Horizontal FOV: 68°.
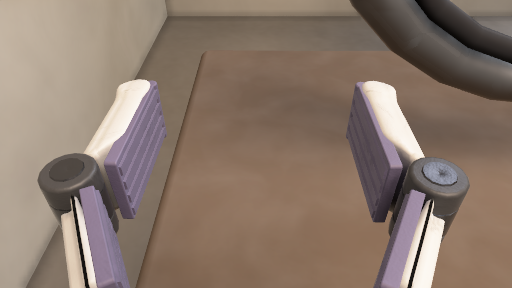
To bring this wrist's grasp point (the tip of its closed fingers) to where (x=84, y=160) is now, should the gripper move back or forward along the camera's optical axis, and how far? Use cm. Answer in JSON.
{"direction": "back", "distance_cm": 3.4}

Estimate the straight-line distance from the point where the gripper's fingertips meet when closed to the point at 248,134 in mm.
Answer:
217

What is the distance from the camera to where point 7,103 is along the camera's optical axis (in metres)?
0.818

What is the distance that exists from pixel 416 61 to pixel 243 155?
0.512ft

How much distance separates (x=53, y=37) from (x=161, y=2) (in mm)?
1124

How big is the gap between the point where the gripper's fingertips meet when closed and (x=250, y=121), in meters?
0.233

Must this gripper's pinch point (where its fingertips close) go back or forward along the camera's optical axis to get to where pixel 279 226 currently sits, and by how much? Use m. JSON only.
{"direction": "forward", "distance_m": 0.136}

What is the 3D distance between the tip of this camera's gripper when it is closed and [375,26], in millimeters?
137

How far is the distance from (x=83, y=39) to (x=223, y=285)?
1.123 metres

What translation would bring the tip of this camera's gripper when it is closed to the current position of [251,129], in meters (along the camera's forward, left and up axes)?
(0.223, 0.004, 0.006)

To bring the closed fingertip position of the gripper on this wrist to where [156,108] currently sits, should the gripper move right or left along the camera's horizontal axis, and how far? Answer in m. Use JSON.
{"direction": "left", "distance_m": 0.035}

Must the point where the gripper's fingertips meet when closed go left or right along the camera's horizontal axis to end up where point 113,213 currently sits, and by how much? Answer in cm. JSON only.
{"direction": "left", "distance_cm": 4.2}

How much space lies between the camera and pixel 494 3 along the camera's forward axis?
2049mm

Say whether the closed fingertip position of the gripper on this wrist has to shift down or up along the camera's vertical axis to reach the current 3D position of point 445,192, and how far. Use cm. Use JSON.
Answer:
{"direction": "down", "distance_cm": 1.9}

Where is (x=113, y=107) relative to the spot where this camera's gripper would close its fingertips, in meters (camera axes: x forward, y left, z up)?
(-0.012, 0.046, 0.004)

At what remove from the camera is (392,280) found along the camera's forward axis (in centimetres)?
7.6

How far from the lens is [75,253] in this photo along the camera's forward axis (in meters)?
0.088

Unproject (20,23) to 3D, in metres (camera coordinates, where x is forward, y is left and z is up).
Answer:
(0.859, 0.530, 0.271)

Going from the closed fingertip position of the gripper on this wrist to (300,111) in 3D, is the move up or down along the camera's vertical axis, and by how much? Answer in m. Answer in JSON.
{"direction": "up", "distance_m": 0.025}

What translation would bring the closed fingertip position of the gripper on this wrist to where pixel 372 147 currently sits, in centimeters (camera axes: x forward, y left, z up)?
(-2.2, -3.5, -0.9)
